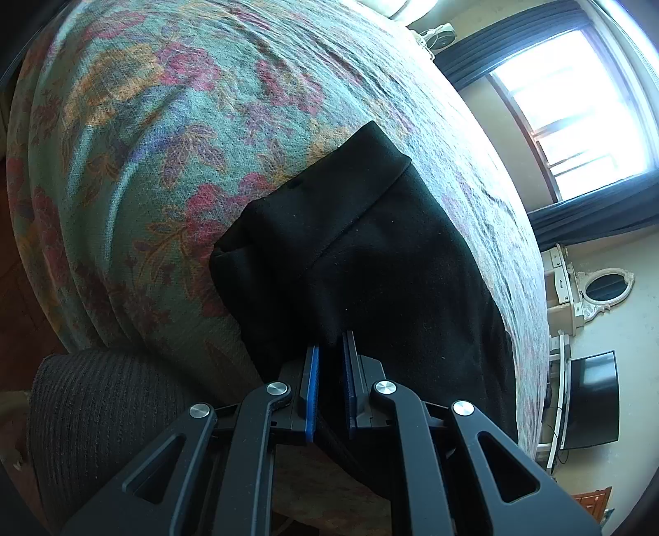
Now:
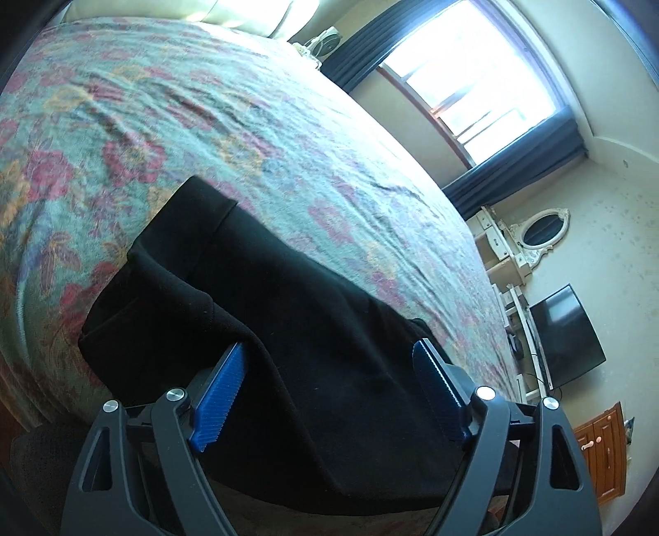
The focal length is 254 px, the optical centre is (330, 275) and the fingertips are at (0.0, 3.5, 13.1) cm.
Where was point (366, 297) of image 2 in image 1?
[487, 298]
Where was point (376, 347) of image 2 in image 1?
[481, 342]
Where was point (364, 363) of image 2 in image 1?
[474, 350]
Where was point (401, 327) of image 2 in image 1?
[501, 334]
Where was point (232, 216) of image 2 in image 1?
[408, 172]
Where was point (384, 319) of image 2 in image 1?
[493, 320]
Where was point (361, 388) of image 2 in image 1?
[469, 369]
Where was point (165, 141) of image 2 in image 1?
[322, 81]
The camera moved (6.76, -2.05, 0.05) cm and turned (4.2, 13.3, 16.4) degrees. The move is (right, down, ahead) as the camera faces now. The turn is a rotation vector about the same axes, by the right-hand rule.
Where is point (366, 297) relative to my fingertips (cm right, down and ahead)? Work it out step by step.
Match in image 1: (487, 298)
Lens distortion: too large to triangulate
Estimated depth ≈ 23.6 cm
Right of the camera = (x − centre x) × depth ÷ focal length = (366 − 330) × 23.6 ÷ 254 = 3.3 cm
Down from the camera = (y − centre y) × depth ÷ focal length = (297 − 275) × 23.6 ÷ 254 = 2.0 cm
From the fingertips = (right, down, depth) − fingertips = (3.3, 2.0, 23.6) − (0.0, 3.5, 13.1) = (3.3, -1.5, 10.5) cm
Is that point where the fingertips would close? no
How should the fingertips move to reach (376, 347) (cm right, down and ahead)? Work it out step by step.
Match in image 1: (481, 342)
Lens distortion: too large to triangulate
Estimated depth ≈ 22.4 cm
Right of the camera ≈ 4.2 cm
Down from the camera ≈ 6.6 cm
From the fingertips = (right, down, depth) − fingertips = (4.2, 6.6, 22.4) − (0.0, 3.5, 13.1) = (4.2, 3.1, 9.3) cm
Is that point where the fingertips would close? no
